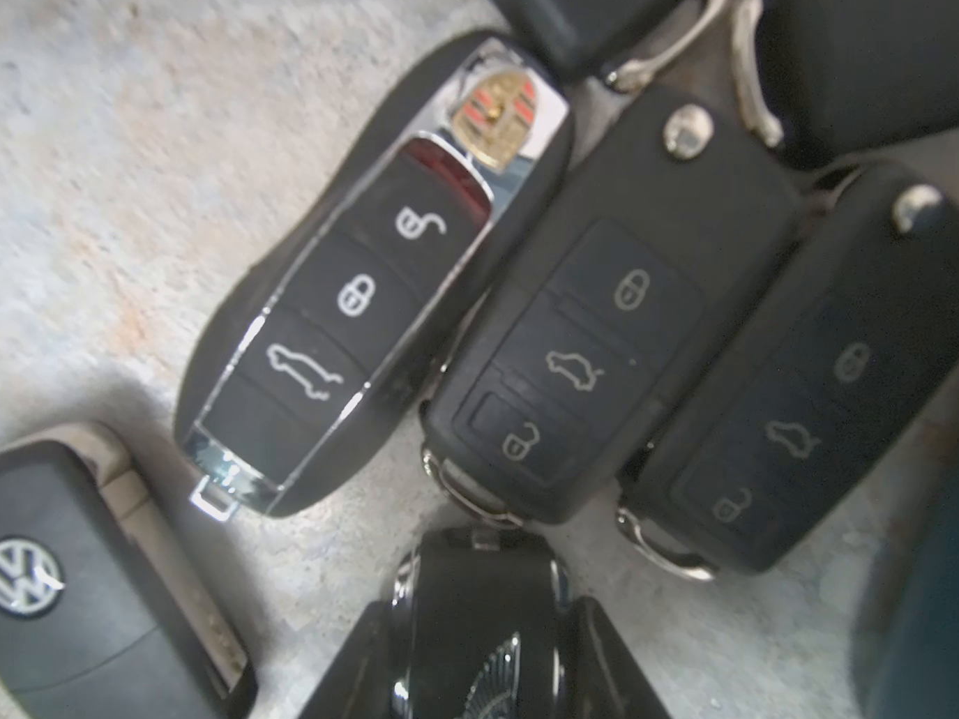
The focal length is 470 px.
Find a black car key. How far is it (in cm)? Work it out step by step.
Position in the image: (883, 298)
Edges: (739, 332), (889, 444)
Apparent span = sqrt((889 - 739)^2 + (444 - 332)^2) = 187 px
True span ≈ 3.0 cm
Distance from the camera = focal length * true span / apparent span = 470 * 3.0 / 187 = 7.5 cm
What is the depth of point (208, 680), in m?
0.087
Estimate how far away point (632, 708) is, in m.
0.065
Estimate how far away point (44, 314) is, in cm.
9.0
